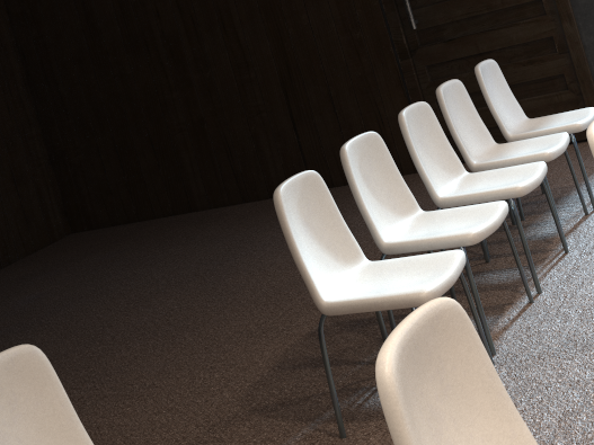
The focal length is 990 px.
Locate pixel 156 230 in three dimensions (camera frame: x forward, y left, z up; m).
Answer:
(8.74, 1.22, -0.06)

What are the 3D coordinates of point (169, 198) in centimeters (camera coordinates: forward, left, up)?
(914, 116, 22)

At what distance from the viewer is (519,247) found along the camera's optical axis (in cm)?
529

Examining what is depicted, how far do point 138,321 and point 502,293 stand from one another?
233 cm

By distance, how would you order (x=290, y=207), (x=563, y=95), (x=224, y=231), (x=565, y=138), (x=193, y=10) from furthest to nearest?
(x=193, y=10), (x=224, y=231), (x=563, y=95), (x=565, y=138), (x=290, y=207)

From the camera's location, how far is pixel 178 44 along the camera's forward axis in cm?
856

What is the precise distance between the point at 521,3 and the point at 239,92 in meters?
2.57

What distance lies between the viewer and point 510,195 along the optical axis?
4.50m

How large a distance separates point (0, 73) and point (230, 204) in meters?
2.58

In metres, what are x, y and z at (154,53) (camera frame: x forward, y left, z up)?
(8.71, 1.27, 1.49)

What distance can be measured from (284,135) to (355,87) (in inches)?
32.1

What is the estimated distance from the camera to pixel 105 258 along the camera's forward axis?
818cm

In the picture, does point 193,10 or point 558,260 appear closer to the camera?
point 558,260

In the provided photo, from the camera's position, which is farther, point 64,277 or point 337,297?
point 64,277

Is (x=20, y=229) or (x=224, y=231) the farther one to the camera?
(x=20, y=229)

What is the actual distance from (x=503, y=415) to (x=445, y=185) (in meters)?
2.86

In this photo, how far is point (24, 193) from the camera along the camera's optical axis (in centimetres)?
940

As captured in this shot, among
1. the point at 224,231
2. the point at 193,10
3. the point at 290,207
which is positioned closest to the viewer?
the point at 290,207

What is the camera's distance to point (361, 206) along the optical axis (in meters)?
4.21

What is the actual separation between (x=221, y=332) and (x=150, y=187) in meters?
4.05

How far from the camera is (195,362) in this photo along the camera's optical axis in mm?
5038

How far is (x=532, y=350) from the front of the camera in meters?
3.99

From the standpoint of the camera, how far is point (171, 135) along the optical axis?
8.90 metres
